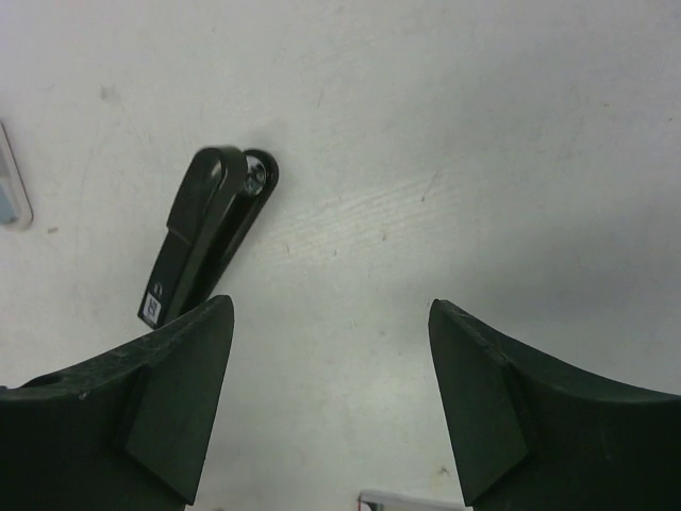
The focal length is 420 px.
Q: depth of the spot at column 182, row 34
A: 32.0 cm
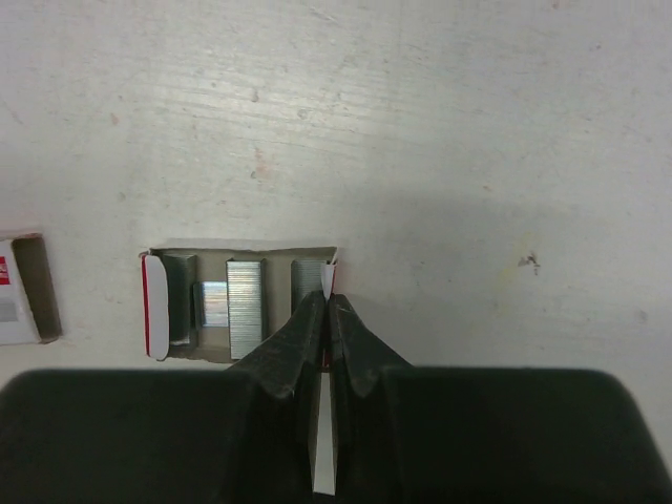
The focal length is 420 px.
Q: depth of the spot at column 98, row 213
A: 14.9 cm
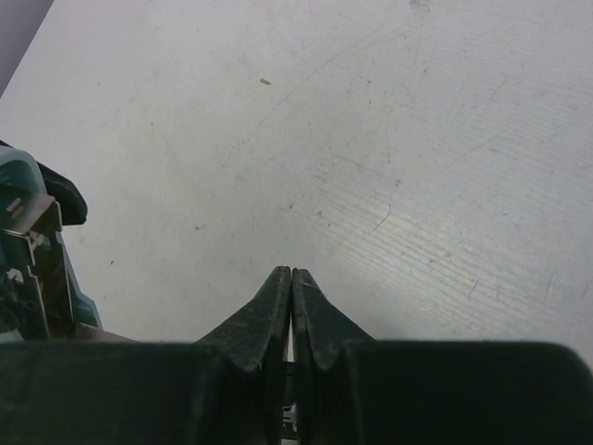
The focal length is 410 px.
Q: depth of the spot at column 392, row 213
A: 25.9 cm
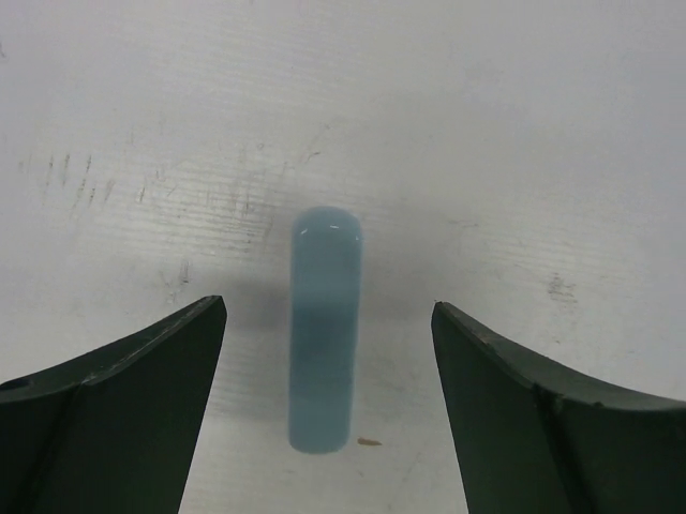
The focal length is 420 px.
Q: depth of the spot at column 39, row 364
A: 19.7 cm
